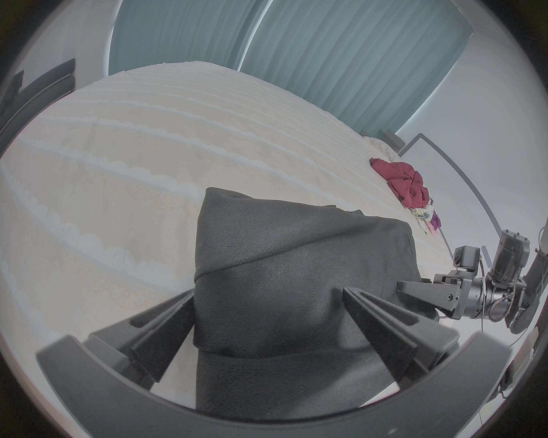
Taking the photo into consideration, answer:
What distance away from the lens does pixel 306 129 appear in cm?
37.8

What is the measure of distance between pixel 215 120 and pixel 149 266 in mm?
235

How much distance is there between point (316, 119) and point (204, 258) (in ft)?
2.317

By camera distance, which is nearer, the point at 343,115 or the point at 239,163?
the point at 239,163

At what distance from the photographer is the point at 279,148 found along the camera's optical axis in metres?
0.235

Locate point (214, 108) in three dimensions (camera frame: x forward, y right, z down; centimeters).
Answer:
(23.4, -11.4, -21.4)

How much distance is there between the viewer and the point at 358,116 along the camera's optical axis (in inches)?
49.03

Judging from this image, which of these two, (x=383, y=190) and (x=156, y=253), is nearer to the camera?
(x=156, y=253)

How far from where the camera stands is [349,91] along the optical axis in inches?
40.91

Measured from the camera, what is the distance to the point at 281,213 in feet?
0.396

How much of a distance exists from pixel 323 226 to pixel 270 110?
37.9 centimetres

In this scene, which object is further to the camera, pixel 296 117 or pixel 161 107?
pixel 296 117

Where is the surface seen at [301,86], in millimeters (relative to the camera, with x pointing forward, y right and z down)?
(1048, 249, -1201)

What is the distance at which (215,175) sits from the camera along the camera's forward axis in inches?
5.64

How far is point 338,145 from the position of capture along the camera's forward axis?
1.422 feet

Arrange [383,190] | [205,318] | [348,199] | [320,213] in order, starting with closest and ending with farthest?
[205,318]
[320,213]
[348,199]
[383,190]

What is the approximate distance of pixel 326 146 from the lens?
367mm

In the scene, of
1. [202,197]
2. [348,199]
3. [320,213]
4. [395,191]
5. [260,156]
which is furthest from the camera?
[395,191]

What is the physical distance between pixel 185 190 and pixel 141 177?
46mm

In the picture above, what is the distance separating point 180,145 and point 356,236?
24.1cm

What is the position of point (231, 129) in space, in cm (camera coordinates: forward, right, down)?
(20.9, -6.7, -14.3)

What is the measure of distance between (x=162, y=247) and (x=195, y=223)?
30mm

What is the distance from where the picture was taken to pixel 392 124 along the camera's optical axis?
1264 mm
